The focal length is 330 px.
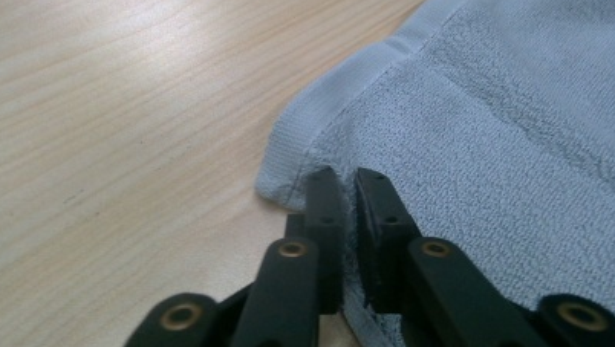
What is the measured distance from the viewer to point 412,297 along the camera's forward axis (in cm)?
7.1

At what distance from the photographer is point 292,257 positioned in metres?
0.068

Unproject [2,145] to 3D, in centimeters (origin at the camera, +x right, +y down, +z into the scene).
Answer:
(-11.4, -1.0, 12.6)

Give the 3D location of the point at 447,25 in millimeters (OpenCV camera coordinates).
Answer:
(69, -73, 161)

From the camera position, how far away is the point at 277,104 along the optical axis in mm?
142

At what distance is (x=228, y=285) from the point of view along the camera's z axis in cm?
10.6

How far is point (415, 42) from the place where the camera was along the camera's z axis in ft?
0.522

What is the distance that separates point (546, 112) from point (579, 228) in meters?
0.054

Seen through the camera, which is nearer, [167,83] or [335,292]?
[335,292]

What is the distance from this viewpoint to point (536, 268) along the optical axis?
0.325 feet

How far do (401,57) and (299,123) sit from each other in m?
0.069

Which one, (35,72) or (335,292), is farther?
(35,72)

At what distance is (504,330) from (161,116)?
133mm

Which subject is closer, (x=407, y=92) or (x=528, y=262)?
(x=528, y=262)

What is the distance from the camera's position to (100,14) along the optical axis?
164 mm

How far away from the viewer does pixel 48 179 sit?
120mm

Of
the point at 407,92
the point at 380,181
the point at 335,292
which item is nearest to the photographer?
the point at 335,292

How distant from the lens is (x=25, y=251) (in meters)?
0.108

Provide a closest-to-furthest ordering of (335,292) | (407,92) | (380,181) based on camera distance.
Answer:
(335,292), (380,181), (407,92)

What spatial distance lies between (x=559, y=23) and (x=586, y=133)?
8.3cm

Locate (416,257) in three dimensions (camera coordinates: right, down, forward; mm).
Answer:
(22, 17, 67)

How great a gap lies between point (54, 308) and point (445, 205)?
0.126 metres

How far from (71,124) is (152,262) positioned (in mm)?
69
